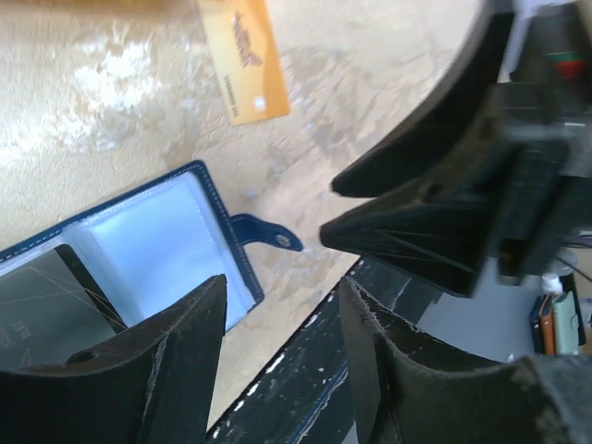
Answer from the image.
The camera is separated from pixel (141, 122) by 0.193 meters.
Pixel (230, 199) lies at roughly 0.231 meters from the camera.
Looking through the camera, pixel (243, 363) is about 0.243 meters away.
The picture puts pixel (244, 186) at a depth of 0.238 meters.
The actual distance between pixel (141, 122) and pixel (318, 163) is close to 0.136 meters.
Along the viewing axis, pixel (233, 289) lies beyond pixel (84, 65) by 0.048 meters.
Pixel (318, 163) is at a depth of 0.285 meters.
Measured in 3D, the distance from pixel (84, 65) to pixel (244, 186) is 0.108 meters.
